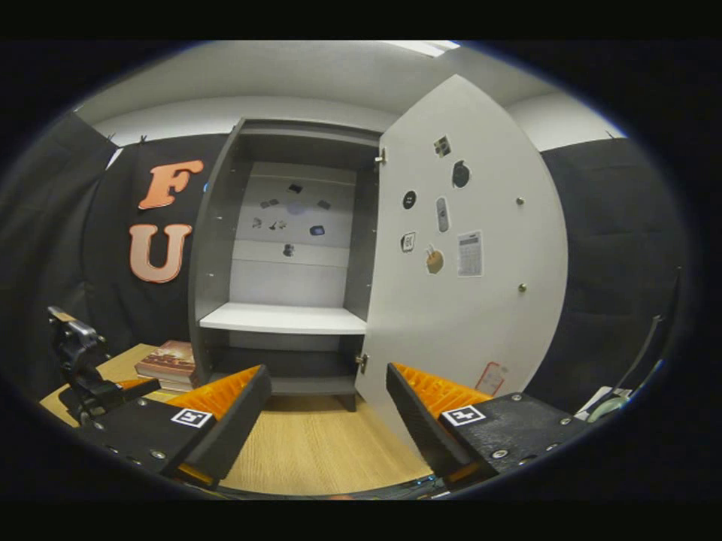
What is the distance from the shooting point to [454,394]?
0.098 m

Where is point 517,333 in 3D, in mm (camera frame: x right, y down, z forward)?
(136, 58, 166)

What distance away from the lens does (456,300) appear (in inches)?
10.09

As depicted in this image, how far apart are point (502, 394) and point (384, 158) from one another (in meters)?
0.532

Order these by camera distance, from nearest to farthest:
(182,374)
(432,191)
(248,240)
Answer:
1. (432,191)
2. (182,374)
3. (248,240)

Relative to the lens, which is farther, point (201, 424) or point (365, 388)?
point (365, 388)

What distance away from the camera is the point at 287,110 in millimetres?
1328

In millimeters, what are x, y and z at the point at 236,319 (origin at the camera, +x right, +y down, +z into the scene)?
(-287, 131, 492)

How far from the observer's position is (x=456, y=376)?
23.1 cm

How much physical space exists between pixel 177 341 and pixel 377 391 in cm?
79.7

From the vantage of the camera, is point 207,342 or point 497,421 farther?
point 207,342

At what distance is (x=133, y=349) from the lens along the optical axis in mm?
600

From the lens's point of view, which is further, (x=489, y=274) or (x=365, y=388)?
(x=365, y=388)

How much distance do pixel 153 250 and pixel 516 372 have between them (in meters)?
1.146

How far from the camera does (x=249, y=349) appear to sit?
76.4cm

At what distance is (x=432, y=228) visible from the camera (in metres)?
0.314

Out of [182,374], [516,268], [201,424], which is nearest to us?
[201,424]

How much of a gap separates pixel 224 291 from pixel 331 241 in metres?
0.390

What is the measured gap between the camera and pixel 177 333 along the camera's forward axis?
750 mm

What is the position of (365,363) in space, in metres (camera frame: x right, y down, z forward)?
(0.015, 0.239, 0.509)

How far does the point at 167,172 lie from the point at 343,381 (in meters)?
1.211

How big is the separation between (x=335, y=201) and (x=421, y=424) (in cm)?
80.1

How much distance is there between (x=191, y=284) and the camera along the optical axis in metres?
0.391
